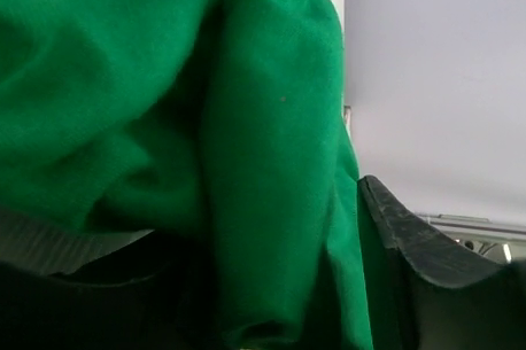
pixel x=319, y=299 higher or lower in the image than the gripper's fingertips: lower
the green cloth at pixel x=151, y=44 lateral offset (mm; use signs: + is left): 31
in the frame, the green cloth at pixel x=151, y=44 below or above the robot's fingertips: above
